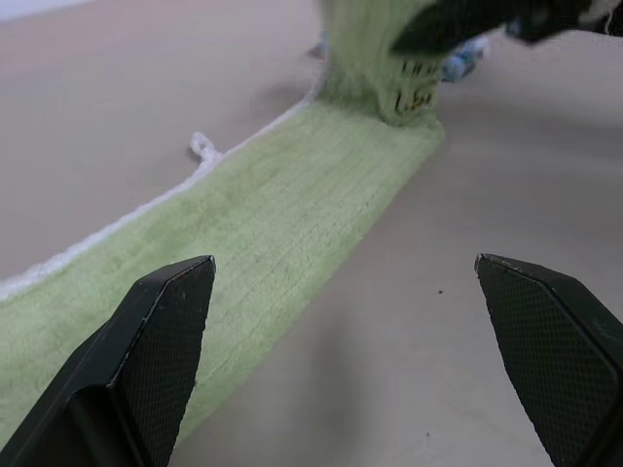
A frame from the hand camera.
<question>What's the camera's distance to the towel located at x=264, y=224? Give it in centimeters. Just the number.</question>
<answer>20.7</answer>
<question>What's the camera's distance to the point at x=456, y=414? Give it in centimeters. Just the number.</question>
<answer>14.0</answer>
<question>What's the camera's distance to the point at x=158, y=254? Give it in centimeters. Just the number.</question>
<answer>18.8</answer>
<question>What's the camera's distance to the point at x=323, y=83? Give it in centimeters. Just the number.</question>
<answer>30.8</answer>
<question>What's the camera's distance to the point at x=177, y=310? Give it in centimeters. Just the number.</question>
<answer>7.8</answer>
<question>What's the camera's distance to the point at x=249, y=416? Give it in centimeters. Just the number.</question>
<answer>13.9</answer>
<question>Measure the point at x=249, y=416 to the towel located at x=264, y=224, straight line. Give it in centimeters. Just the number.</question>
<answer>9.9</answer>
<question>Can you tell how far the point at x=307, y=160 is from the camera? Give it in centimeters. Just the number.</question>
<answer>25.2</answer>
